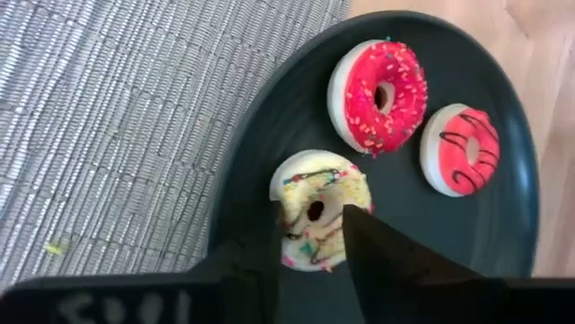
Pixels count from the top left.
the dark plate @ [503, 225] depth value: 7.7 in
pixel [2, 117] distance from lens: 3.7 in
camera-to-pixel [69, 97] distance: 4.1 in
